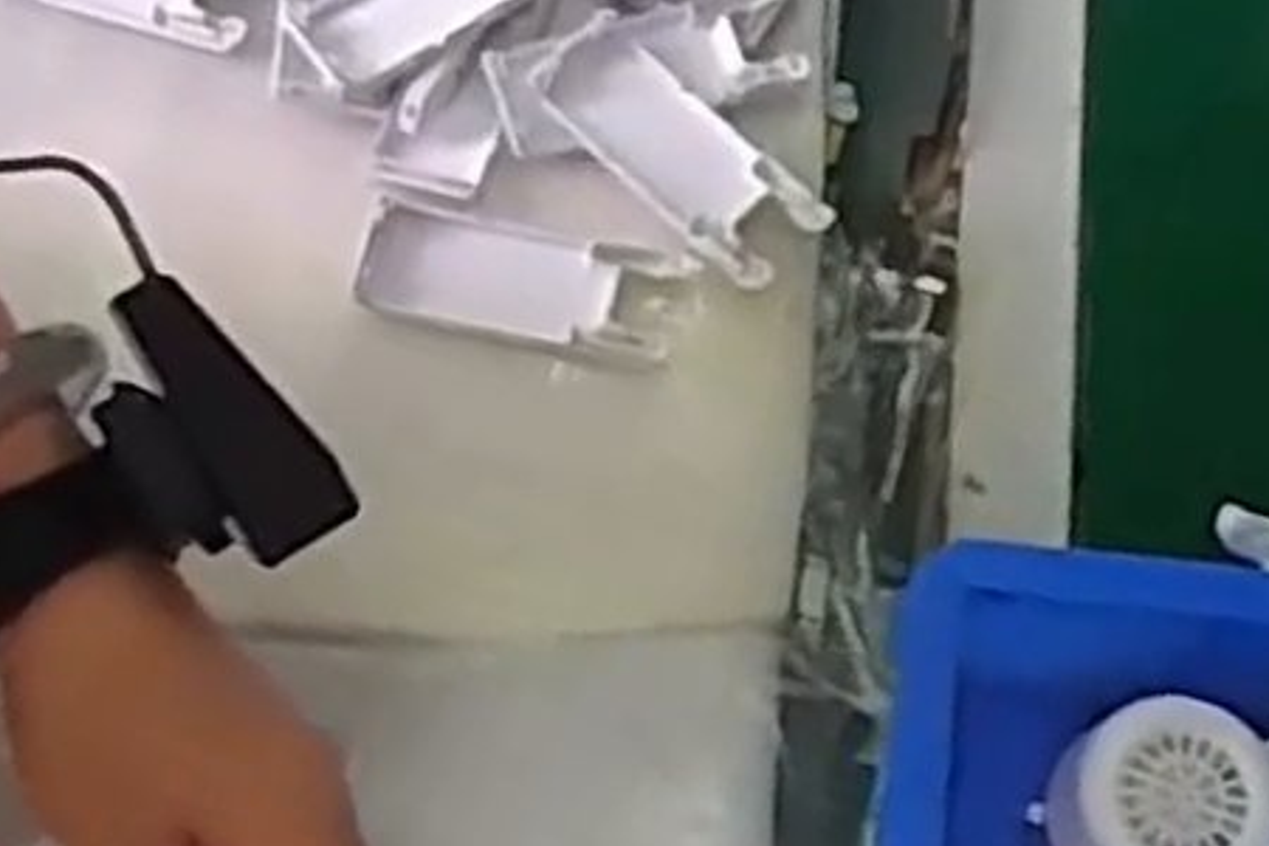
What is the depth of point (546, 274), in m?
0.634
